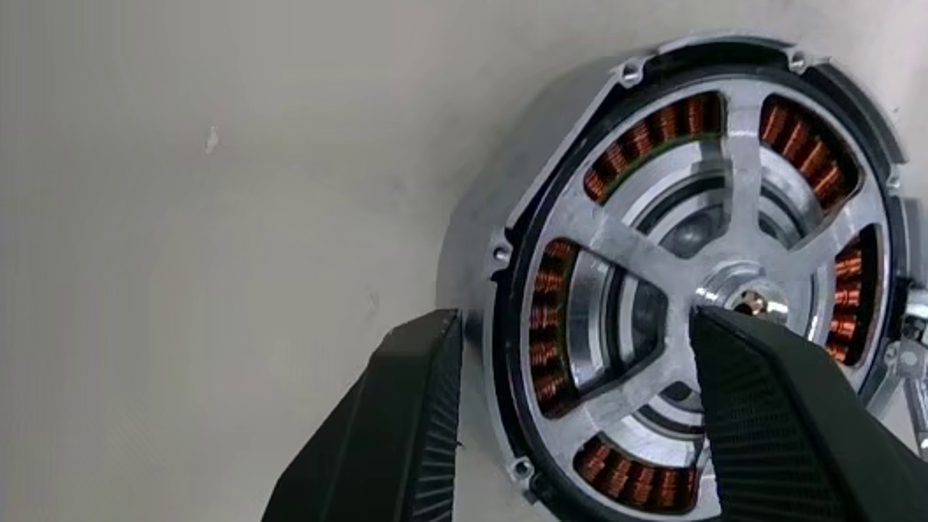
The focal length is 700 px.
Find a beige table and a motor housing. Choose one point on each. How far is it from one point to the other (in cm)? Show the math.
Beige table: pixel (210, 94), depth: about 11.3 cm
Motor housing: pixel (665, 340), depth: about 10.4 cm
Gap in the image plane: about 8.2 cm
Depth gap = 11.3 - 10.4 = 0.9 cm
Distance = sqrt(gap in the image plane^2 + depth gap^2) = sqrt(8.2^2 + 0.9^2) = 8.2 cm
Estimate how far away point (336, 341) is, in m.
0.126
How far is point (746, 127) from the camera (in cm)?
10.5
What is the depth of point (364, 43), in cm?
12.1
